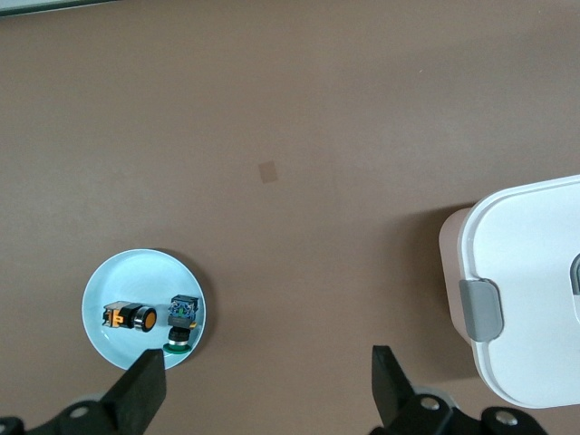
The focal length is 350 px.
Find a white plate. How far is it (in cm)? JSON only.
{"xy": [146, 276], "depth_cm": 52.6}
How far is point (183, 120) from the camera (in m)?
0.518
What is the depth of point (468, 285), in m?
0.361
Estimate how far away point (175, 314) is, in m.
0.498
